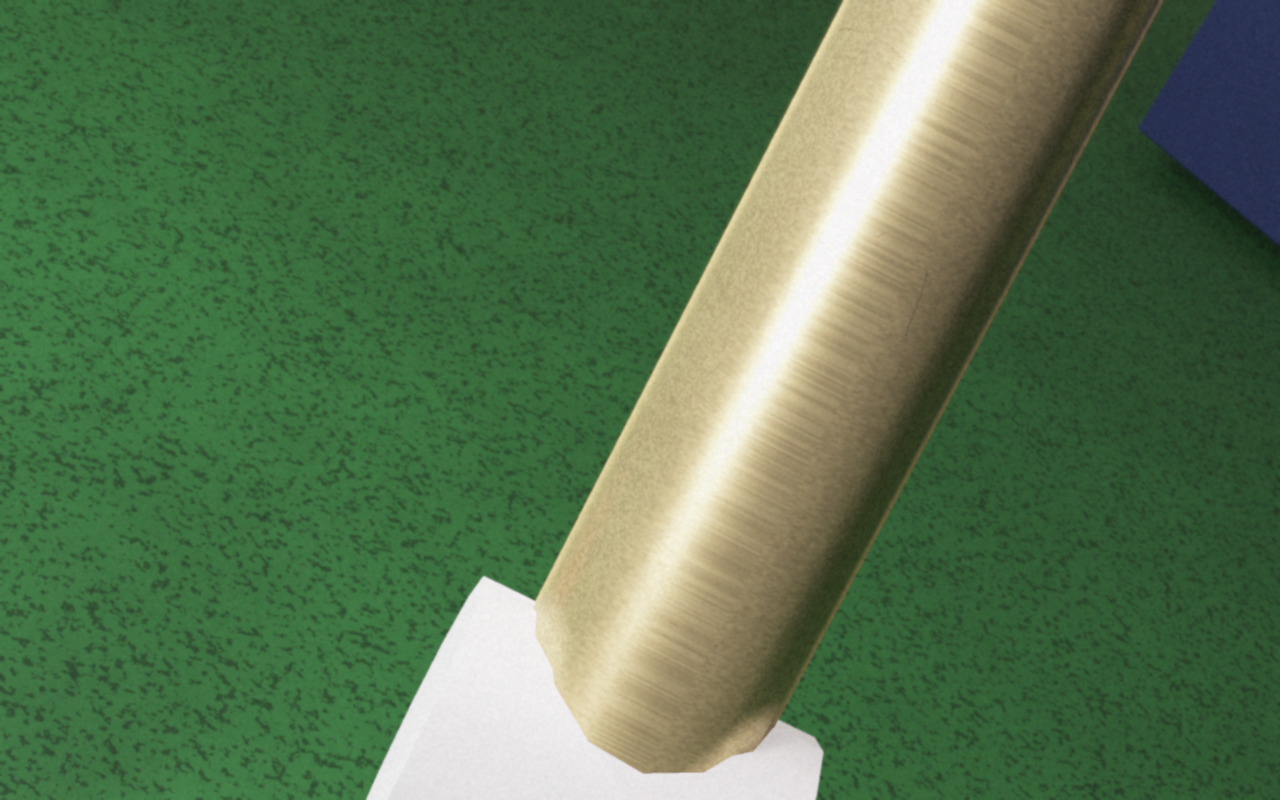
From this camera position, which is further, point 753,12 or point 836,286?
point 753,12

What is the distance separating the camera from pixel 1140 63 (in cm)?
162.4

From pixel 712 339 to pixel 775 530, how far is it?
0.032 meters

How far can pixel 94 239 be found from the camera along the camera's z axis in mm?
975

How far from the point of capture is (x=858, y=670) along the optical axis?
3.177 ft

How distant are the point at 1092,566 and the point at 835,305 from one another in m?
0.666

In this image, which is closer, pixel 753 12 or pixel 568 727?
pixel 568 727

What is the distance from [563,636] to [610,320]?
619mm

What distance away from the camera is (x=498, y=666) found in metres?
0.474

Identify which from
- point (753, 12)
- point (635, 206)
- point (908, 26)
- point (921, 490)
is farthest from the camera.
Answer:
point (753, 12)

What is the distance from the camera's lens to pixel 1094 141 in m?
1.488

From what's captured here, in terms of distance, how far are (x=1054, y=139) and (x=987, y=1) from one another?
2.5cm

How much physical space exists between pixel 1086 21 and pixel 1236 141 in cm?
101.6

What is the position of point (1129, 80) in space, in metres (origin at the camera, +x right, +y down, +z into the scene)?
(0.265, -0.173, 1.591)

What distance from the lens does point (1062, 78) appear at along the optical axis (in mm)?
453

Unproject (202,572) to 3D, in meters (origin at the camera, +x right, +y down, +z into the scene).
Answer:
(-0.126, 0.050, 0.851)

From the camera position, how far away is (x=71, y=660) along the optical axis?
79.2 centimetres

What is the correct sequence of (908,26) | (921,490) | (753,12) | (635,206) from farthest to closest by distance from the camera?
(753,12) → (635,206) → (921,490) → (908,26)

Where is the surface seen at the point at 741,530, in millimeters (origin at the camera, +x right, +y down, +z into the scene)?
(16, 21, 465)

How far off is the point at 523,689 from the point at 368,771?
346 mm

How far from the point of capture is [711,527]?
46.5 cm

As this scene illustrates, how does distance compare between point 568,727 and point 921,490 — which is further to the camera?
point 921,490

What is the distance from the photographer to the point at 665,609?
46.8 centimetres
